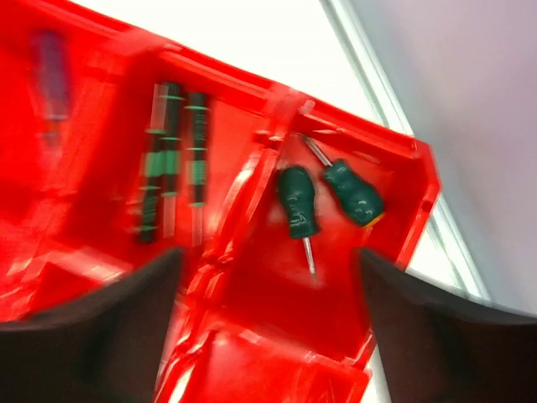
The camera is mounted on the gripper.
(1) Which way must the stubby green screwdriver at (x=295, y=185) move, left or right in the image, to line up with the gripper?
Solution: left
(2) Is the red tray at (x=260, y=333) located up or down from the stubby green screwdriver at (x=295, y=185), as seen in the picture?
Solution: down
